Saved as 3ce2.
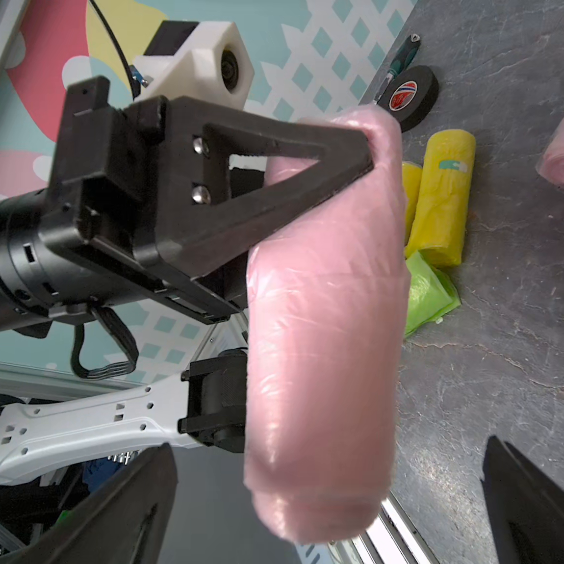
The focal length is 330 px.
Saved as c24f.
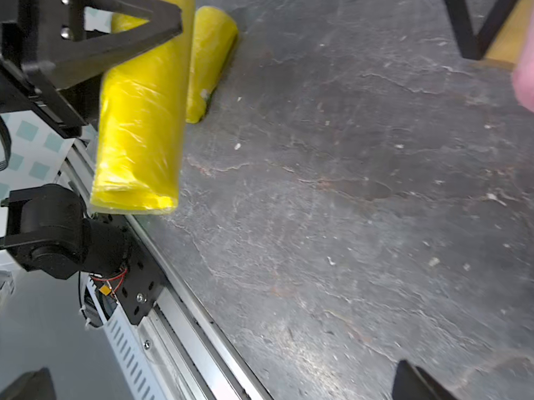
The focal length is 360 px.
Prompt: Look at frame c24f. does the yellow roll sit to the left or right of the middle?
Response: left

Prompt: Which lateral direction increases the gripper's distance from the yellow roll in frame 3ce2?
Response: left

